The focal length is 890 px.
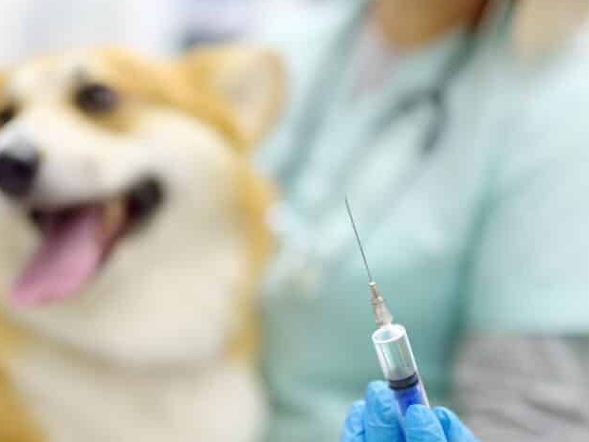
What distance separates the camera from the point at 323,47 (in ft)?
3.15

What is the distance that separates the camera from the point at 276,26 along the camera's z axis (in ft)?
3.56

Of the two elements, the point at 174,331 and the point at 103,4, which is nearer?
the point at 174,331

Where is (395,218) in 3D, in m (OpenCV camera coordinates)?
(0.09, 0.00, 0.78)

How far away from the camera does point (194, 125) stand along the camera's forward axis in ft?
2.52

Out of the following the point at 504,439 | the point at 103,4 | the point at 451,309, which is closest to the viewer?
the point at 504,439

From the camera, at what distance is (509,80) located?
2.66 ft

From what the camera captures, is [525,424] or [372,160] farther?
[372,160]

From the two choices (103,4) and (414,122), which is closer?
(414,122)

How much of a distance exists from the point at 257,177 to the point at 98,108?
6.1 inches

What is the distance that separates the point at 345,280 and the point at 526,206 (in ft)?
0.53

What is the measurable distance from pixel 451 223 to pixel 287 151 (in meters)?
0.21

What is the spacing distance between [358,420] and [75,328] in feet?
1.17

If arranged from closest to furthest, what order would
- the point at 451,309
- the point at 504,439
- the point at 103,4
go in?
the point at 504,439 → the point at 451,309 → the point at 103,4

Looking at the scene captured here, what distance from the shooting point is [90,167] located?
0.67 m

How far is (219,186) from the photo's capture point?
763 mm

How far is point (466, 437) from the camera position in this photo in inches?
16.5

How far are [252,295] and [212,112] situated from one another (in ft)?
0.56

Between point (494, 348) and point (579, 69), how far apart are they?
10.4 inches

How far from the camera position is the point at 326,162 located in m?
0.86

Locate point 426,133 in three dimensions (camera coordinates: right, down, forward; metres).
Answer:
(0.12, -0.08, 0.81)

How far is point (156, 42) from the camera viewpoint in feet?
5.91

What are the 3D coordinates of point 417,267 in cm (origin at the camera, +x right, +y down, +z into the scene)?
(11, 4, 77)
